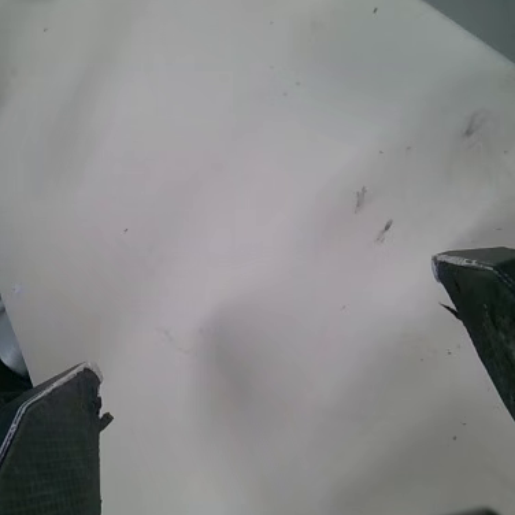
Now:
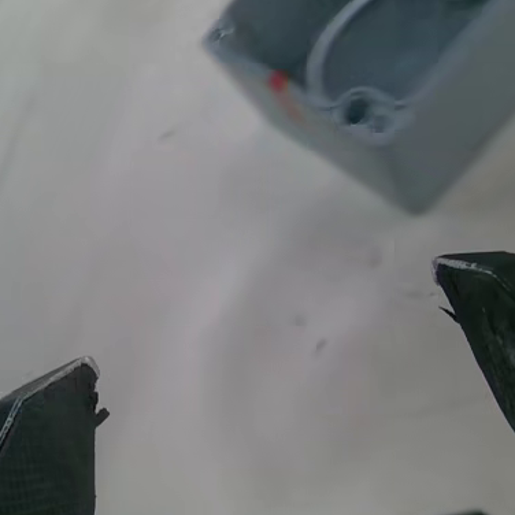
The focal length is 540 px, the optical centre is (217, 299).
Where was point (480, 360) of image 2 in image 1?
on the gripper
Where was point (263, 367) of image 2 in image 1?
[356, 266]
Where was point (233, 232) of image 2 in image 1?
[343, 110]
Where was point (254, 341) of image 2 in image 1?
[349, 236]
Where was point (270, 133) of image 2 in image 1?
[408, 0]
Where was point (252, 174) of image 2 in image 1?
[378, 46]
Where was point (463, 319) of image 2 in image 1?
on the gripper
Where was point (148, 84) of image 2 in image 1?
out of view
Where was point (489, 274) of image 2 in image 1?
on the gripper
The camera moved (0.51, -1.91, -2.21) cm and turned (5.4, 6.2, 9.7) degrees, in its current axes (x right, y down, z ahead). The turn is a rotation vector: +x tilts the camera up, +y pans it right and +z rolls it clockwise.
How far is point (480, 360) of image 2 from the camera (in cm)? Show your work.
In image 1: it moves with the camera, so can't triangulate
Depth by eye ≈ 9.2 cm
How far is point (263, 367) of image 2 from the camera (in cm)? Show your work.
In image 1: (356, 266)
Lens distortion: small
Without the rotation = (356, 266) rotated by (-5.4, -6.2, -9.7) degrees = (292, 299)
Parallax in y = 299 − 367 = -68 px
Pixels from centre = 299 − 299 = 0 px
Depth = (focal length × move down − pixels from centre × move ahead) / parallax = (540 × (-1.91) − 0 × (-2.21)) / (-68) = (-1031.4 − 0) / (-68) = -1031.4 / (-68) = 15.2 cm
